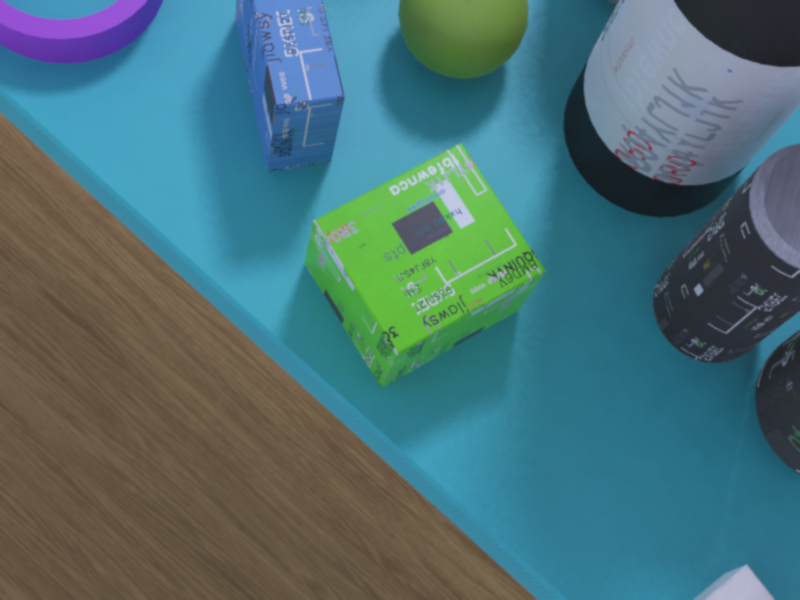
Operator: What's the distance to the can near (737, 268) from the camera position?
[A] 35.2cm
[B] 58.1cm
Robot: [B]
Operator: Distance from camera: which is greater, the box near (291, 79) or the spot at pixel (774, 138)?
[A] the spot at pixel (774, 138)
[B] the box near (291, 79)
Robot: [A]
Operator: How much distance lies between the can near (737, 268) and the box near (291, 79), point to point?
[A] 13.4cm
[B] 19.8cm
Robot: [B]
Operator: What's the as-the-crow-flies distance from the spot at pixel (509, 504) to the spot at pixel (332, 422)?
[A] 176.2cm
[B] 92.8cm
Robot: [B]
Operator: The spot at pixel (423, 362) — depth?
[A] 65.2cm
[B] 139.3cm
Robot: [A]
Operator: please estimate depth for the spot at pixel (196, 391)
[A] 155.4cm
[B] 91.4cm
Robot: [A]
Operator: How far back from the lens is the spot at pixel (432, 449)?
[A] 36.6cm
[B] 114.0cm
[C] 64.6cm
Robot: [C]
